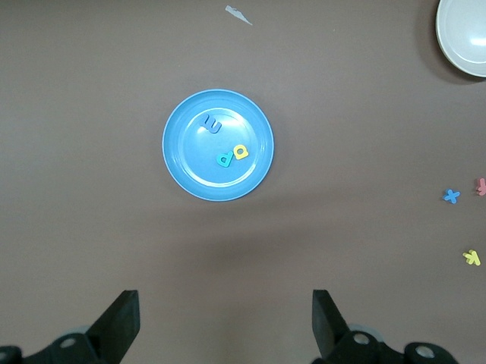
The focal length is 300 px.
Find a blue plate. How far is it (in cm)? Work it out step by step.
Location: (218, 136)
Edge pixels: (162, 145), (273, 145)
Size in pixels = 273 - 162 = 111 px
True size ≈ 19.9 cm
Depth = focal length · true size / size in pixels = 300 · 19.9 / 111 = 53.8 cm
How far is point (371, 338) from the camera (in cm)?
10.4
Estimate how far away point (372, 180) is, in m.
0.556
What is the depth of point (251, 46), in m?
0.520
